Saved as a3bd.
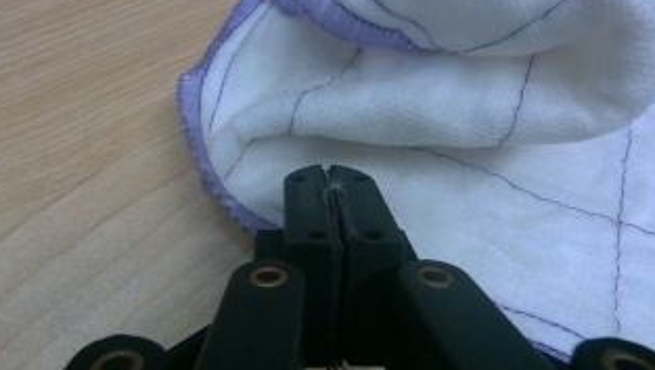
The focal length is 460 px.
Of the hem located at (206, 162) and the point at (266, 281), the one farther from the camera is the hem located at (206, 162).
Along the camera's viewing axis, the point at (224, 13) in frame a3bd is 15 cm out.
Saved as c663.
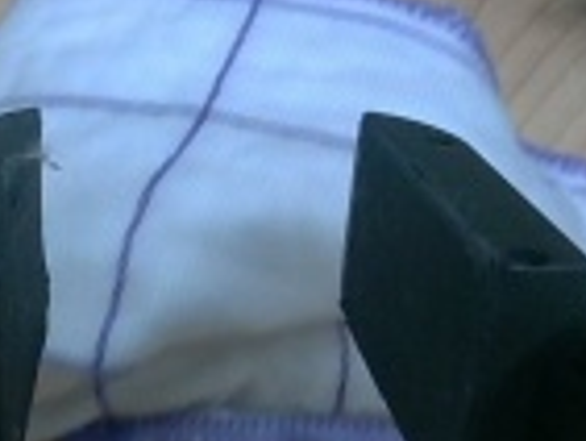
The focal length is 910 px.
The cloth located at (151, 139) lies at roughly 16 cm from the camera.
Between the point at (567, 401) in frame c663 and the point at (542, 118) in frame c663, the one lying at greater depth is the point at (542, 118) in frame c663.
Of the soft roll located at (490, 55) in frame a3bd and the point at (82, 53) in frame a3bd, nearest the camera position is the soft roll located at (490, 55) in frame a3bd.
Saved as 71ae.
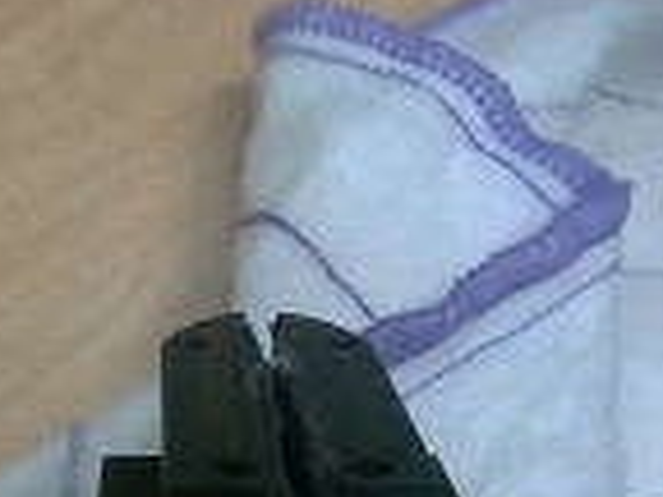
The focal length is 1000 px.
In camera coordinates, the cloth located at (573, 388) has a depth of 16 cm.
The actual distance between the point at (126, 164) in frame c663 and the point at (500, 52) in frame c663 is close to 12 cm.
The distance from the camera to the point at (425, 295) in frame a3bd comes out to 7 cm.
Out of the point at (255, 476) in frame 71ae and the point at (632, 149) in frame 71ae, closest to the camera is the point at (255, 476) in frame 71ae.
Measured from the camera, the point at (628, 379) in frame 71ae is 17 cm away.
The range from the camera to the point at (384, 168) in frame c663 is 10 cm.
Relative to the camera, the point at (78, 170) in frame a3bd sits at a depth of 12 cm.
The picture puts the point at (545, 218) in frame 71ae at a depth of 17 cm.
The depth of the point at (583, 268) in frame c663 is 8 cm.
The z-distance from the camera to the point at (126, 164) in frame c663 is 16 cm.
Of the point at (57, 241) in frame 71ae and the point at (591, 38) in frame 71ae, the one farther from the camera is the point at (591, 38) in frame 71ae.
